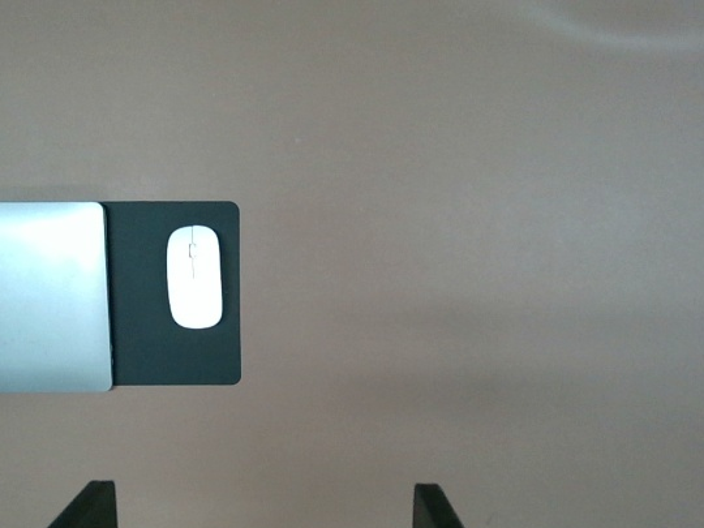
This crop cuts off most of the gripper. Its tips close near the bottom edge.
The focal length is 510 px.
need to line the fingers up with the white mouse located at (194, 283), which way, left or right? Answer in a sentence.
The white mouse located at (194, 283) is positioned to the gripper's left.

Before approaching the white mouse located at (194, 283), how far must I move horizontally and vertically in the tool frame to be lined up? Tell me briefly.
Move the gripper 0.103 m left and 0.066 m up.

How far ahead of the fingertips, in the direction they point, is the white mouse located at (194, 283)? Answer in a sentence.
Depth-wise, along the approach, the white mouse located at (194, 283) lies in front of the fingers by 0.403 m.

